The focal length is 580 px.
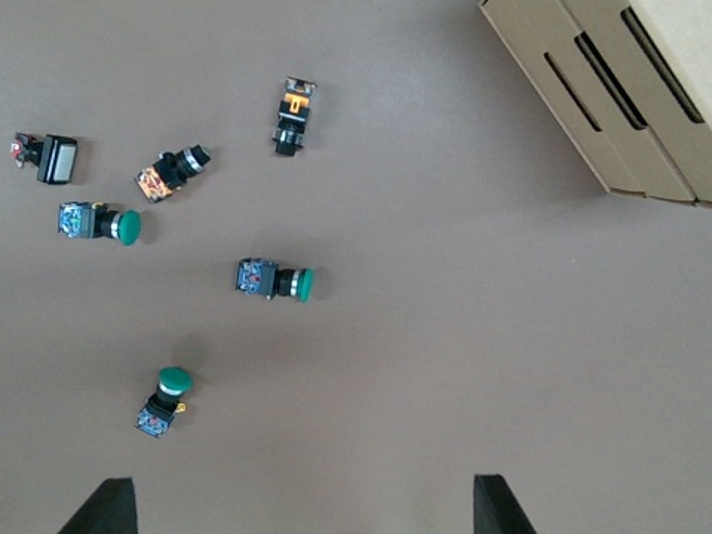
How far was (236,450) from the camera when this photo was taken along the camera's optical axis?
685 mm

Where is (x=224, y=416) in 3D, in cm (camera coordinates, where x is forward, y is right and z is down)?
(67.6, -15.6, 17.8)

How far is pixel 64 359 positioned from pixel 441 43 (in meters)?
0.552

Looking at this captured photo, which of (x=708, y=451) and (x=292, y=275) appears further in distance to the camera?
(x=708, y=451)

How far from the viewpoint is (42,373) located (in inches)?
26.22

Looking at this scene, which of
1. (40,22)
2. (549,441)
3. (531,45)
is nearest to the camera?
(531,45)

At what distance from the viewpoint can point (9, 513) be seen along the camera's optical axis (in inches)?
27.68

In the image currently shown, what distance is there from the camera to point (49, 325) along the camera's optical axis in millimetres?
654

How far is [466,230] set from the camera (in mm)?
634

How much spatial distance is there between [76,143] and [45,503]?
0.448 metres

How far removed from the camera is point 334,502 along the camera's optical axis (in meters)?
0.699

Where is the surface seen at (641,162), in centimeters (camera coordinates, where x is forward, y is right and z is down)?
(49.6, 24.4, -8.9)

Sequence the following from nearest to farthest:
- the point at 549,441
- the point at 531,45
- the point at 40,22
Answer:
1. the point at 531,45
2. the point at 40,22
3. the point at 549,441

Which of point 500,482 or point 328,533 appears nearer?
point 500,482

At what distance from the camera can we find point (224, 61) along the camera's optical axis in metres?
0.598

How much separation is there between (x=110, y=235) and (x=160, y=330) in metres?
0.123

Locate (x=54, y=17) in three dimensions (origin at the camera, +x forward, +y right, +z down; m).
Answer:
(0.589, -0.314, -0.260)

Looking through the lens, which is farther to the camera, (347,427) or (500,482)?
(347,427)

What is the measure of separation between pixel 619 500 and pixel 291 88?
61.6 centimetres

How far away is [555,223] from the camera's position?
632 millimetres

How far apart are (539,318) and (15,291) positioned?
23.59 inches

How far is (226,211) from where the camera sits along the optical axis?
62.9cm

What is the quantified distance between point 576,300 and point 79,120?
580mm
